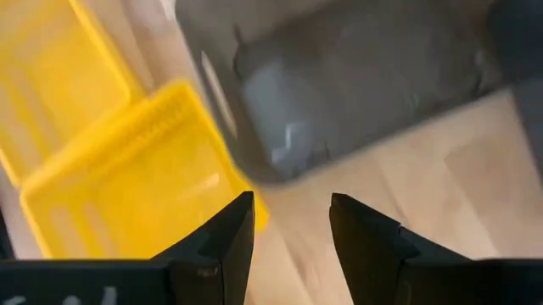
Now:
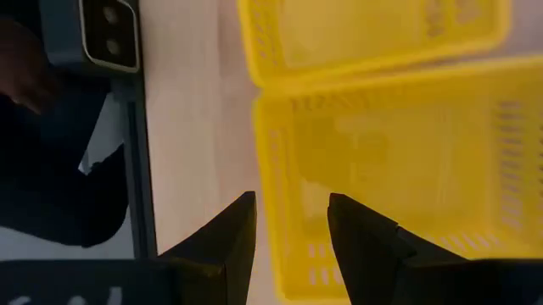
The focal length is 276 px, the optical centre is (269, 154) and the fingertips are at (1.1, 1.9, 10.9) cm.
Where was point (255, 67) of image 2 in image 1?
[12, 171]
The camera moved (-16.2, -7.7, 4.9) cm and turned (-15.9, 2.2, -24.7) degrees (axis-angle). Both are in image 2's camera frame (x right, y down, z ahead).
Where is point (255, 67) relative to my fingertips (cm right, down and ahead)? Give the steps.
Match in image 1: (12, 171)
Lens distortion: small
With the camera's turn undone = (12, 171) rotated by (15.9, -2.2, 24.7) degrees = (5, -32)
Parallax in x = 5 − 255 = -250 px
Pixels from centre = 5 − 269 = -264 px
Depth = (focal length × move right − pixels from centre × move ahead) / parallax = (276 × (-16.2) − (-264) × 4.9) / (-250) = (-4471.2 − (-1293.6)) / (-250) = -3177.6 / (-250) = 12.7 cm
Right of the camera = (x − centre x) × depth / focal length = (255 − 269) × 12.7 / 276 = -0.6 cm
Down from the camera = (y − centre y) × depth / focal length = (67 − 154) × 12.7 / 276 = -4.0 cm
From the fingertips = (right, down, depth) − fingertips = (-0.6, -4.0, 12.7) − (1.1, 1.9, 10.9) = (-1.7, -5.9, 1.8) cm
Between the fingers? no
